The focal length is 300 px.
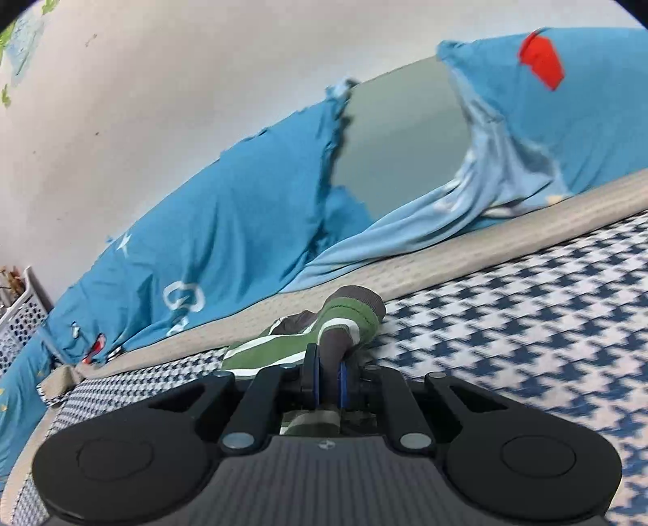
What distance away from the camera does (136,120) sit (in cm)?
32.6

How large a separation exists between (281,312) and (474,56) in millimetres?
301

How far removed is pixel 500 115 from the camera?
184 millimetres

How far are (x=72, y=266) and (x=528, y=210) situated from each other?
82.8 cm

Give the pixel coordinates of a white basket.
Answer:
[24, 316]

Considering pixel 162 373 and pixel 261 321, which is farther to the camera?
pixel 162 373

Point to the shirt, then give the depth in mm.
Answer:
(344, 324), 140 mm

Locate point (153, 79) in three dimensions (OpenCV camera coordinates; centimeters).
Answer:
(-23.2, -27.3, 29.0)

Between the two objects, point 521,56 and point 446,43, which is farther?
point 446,43

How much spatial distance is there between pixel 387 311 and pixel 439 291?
0.044 metres

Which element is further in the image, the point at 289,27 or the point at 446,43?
the point at 289,27

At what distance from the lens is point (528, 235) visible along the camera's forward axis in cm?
19.6

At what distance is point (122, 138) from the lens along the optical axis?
1.129ft

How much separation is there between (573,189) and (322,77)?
272 mm

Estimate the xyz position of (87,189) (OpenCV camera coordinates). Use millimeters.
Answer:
(-432, -169, 403)

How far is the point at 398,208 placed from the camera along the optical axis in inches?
9.65

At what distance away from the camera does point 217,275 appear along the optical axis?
12.77 inches

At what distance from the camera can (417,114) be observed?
0.216 m

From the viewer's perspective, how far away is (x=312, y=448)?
0.055 meters
